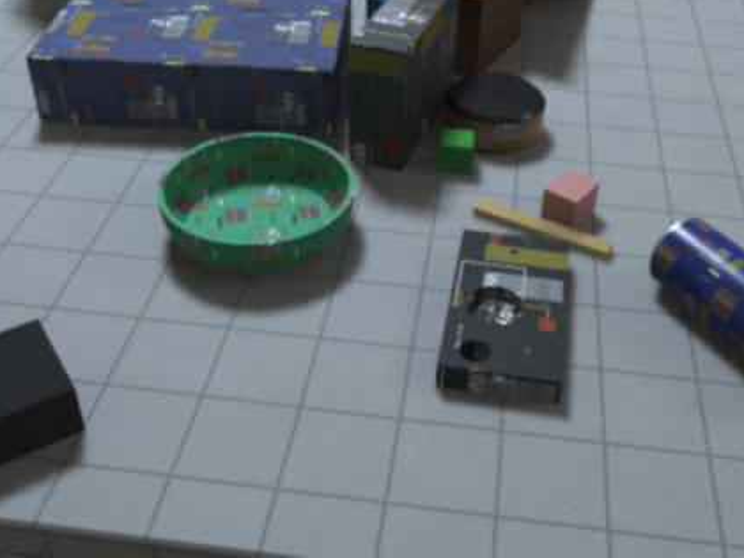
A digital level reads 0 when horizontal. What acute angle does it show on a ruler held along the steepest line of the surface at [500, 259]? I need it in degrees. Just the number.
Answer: 0
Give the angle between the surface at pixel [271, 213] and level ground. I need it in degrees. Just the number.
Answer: 0
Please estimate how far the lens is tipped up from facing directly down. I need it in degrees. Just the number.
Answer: 50
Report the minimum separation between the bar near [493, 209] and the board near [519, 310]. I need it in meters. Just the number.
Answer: 0.016
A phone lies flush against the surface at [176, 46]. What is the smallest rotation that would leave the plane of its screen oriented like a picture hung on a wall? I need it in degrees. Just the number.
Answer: 90
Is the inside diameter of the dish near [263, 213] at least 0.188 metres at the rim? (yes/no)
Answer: no
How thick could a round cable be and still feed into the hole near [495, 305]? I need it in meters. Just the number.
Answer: 0.038
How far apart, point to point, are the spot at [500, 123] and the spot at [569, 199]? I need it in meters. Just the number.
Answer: 0.109
